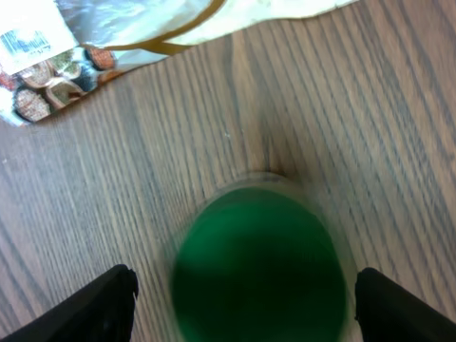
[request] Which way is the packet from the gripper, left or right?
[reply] Left for the packet.
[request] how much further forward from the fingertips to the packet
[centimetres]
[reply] 9.4 cm in the pointing direction.
